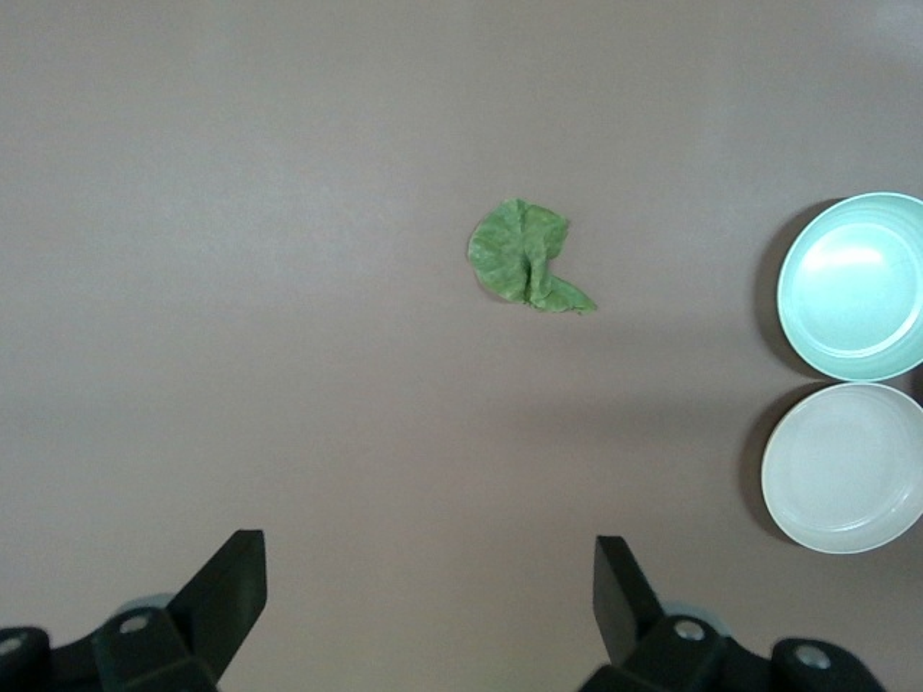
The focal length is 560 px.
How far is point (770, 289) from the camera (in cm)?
60.6
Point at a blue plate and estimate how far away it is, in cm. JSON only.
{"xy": [851, 280], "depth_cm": 59.5}
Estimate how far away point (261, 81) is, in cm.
57.1
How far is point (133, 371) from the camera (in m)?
0.61
